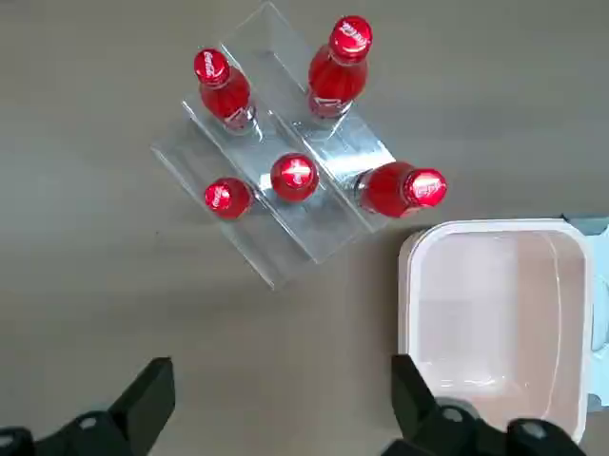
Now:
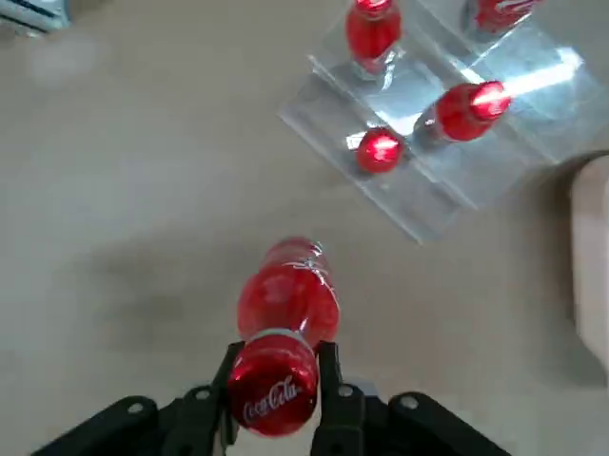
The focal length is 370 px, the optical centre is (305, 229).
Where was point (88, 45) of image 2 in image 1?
out of view
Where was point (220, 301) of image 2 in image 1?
[61, 329]
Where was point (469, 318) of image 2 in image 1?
[309, 361]
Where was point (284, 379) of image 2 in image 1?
moved
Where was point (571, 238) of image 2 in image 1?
[395, 295]
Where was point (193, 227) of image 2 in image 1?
[43, 247]
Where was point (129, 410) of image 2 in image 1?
on the gripper
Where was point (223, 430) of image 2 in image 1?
on the gripper
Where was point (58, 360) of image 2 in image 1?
out of view
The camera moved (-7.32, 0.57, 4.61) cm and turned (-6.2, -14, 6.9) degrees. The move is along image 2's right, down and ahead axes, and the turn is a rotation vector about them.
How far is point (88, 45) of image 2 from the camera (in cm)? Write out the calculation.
Same point in image 1: out of view, so can't triangulate
Estimated depth: about 59.3 cm
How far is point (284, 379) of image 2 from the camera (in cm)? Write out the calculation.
Same point in image 1: it moved, so can't triangulate
Estimated depth: about 10.9 cm
